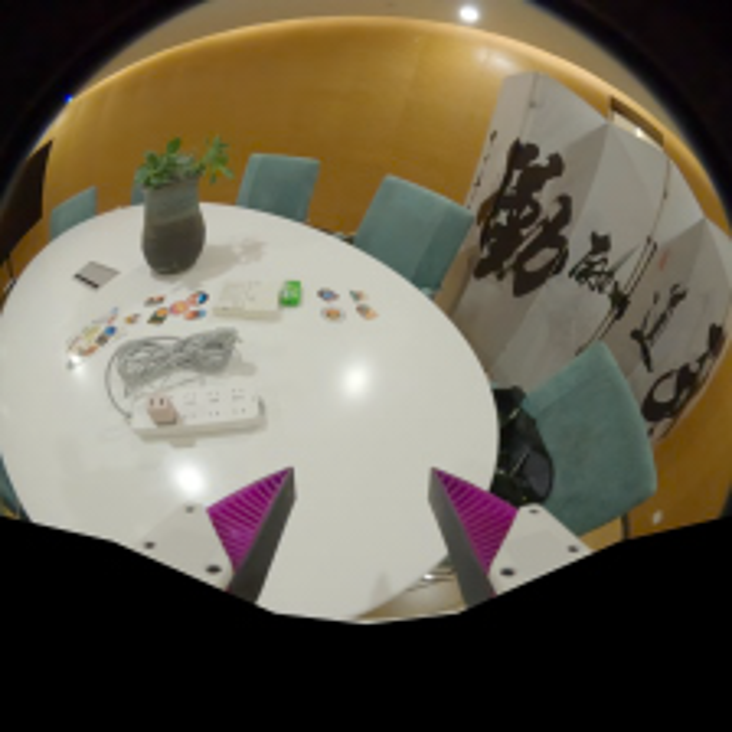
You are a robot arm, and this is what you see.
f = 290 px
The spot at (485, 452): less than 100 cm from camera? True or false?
True.
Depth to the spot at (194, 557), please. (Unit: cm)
6.3 cm.
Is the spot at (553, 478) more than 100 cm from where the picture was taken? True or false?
False.
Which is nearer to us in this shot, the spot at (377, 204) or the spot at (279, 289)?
The spot at (279, 289).
